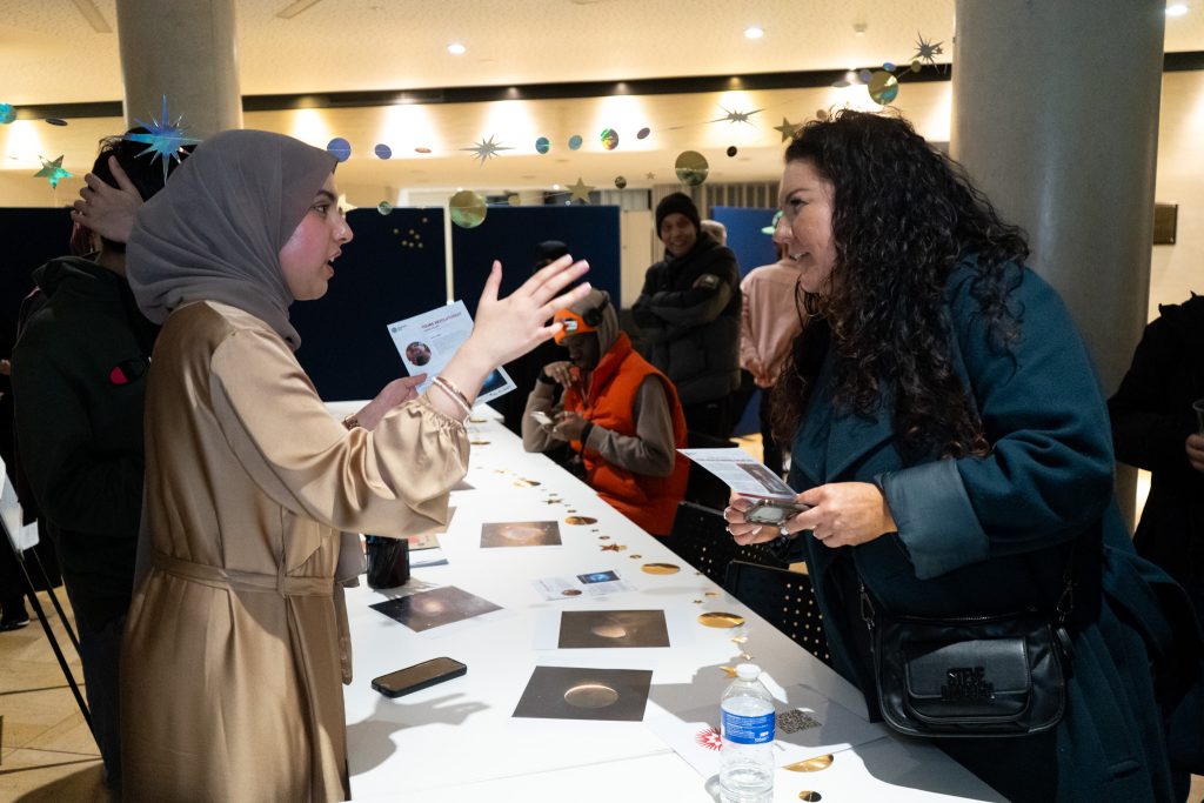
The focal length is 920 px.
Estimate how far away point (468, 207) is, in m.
3.666
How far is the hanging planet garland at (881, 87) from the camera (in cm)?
275.6
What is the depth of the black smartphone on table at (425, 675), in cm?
172.3
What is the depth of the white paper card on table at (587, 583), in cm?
222.5
